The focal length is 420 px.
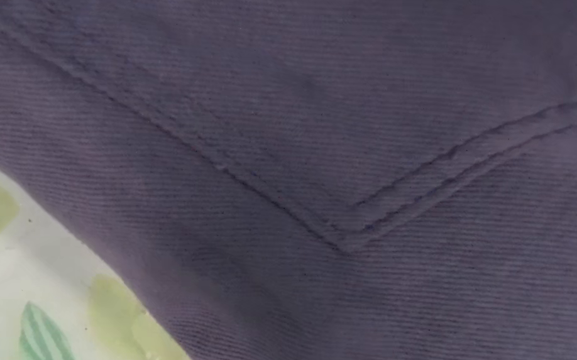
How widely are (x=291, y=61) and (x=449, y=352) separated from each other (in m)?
0.076

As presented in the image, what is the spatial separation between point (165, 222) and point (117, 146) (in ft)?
0.068

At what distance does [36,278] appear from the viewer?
122 mm

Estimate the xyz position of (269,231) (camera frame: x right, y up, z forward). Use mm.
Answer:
(-5, -12, 108)

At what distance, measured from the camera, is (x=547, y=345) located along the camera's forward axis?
114 millimetres

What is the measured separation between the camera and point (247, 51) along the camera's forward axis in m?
0.108

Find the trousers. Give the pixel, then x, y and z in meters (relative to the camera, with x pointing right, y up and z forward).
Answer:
[447, 265], at (0.036, -0.020, 0.111)

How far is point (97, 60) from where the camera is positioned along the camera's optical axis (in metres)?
0.099

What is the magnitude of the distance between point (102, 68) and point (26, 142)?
0.025m

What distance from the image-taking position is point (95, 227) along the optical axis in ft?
0.335

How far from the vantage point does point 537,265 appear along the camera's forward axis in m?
0.115

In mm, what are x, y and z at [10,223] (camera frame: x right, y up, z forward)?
(-89, -11, 120)

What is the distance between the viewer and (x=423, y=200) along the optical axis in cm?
11.3

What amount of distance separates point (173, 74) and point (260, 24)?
0.022 metres

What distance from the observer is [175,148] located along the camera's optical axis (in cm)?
10.4
